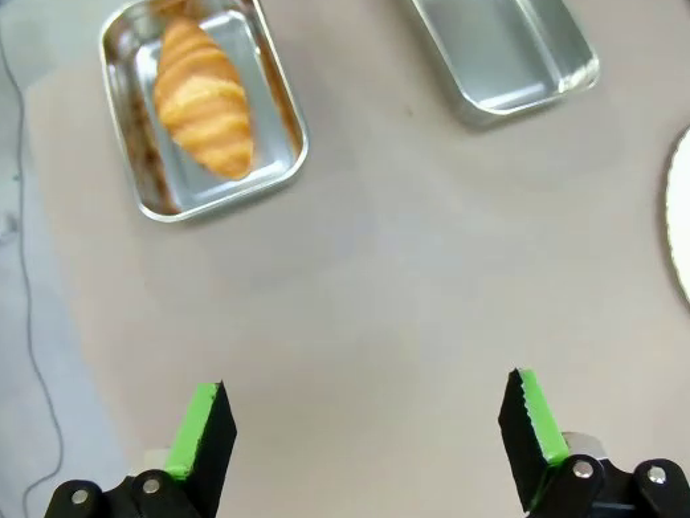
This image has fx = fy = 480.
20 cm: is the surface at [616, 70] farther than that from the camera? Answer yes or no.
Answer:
yes
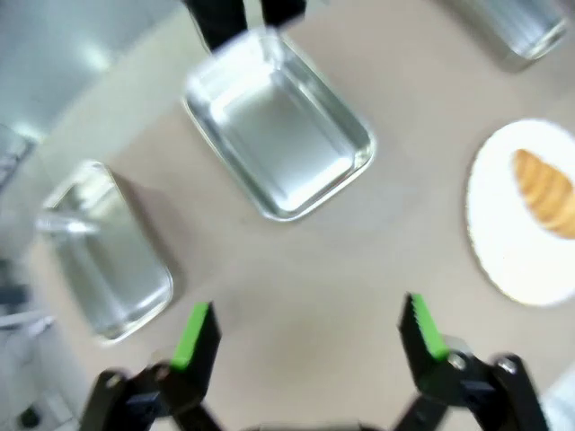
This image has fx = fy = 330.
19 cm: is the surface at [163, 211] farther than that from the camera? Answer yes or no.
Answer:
yes
